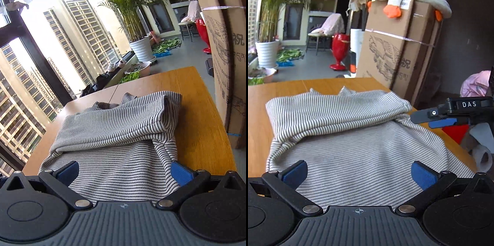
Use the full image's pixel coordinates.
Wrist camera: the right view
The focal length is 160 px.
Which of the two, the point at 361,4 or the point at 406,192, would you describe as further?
the point at 361,4

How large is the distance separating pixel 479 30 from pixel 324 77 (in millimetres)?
2457

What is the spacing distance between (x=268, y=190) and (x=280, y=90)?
1.273 ft

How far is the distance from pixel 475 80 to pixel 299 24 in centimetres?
373.3

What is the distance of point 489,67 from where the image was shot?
231.5 centimetres

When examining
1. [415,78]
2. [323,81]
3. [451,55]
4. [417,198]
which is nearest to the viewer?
[417,198]

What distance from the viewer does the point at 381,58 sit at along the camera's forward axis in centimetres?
82.8

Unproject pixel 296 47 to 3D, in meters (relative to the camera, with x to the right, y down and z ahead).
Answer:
(-1.684, -1.771, 3.186)

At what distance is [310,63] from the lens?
2.34 m

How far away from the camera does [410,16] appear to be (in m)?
0.58

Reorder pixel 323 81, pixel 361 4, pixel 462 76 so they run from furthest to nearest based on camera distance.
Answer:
pixel 462 76 > pixel 361 4 > pixel 323 81

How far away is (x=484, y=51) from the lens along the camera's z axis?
2055 mm

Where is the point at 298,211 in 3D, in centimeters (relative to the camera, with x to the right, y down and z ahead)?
(-3.0, 3.8, 5.6)

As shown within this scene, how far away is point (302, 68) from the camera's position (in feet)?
6.88

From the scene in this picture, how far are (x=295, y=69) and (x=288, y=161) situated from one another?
2179 millimetres

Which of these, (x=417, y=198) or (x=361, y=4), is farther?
(x=361, y=4)

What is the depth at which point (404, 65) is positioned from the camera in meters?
0.71

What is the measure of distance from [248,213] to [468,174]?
32.3cm

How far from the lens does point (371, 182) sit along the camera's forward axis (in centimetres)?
21.3

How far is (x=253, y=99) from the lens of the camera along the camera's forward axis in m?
0.33

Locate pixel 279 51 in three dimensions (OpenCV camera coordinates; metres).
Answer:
(-1.767, -1.404, 2.599)

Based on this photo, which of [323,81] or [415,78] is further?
[415,78]

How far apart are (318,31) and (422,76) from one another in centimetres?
287.8
